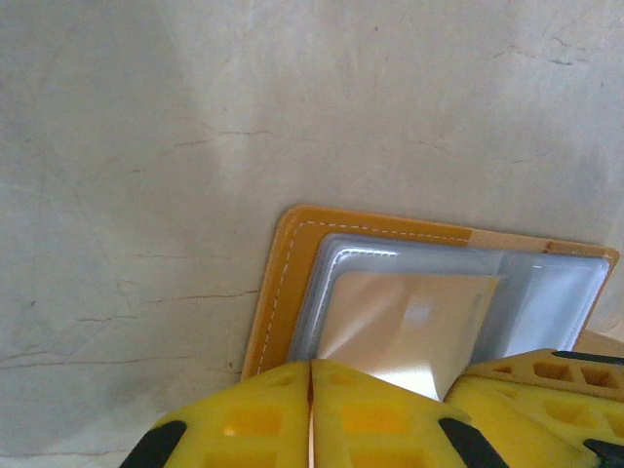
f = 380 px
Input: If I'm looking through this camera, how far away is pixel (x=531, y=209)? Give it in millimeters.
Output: Somewhere near 124 mm.
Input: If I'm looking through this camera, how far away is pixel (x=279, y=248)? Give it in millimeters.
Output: Somewhere near 81 mm.
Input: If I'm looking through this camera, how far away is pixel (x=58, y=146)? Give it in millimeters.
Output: Somewhere near 57 mm.
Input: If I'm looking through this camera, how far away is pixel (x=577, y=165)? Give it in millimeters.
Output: Somewhere near 127 mm.
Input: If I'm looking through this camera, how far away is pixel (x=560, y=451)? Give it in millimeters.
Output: Somewhere near 88 mm.
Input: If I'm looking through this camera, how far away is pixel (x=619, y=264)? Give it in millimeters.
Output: Somewhere near 178 mm.
